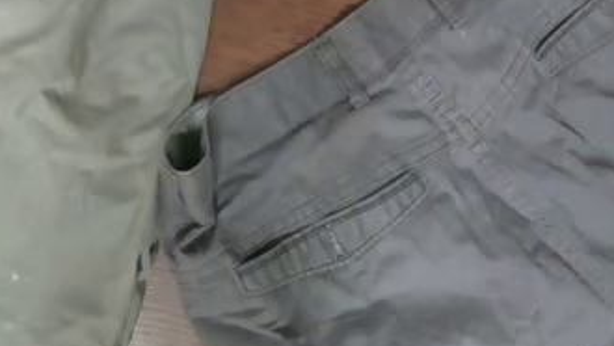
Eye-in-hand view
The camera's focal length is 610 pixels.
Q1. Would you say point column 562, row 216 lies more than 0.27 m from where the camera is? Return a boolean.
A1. True

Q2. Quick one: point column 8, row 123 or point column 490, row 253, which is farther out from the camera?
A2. Point column 490, row 253.

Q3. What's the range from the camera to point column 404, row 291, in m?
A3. 0.391 m.

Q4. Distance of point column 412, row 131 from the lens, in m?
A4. 0.390 m.

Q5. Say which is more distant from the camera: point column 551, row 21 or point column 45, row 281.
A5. Point column 551, row 21.

